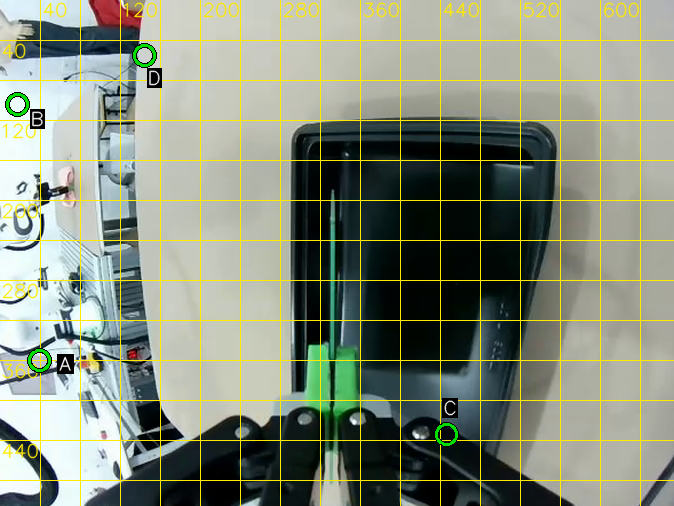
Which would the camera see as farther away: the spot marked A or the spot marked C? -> The spot marked A
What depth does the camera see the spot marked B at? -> 2086 mm
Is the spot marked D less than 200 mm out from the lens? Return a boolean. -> False
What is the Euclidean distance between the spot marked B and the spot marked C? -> 3155 mm
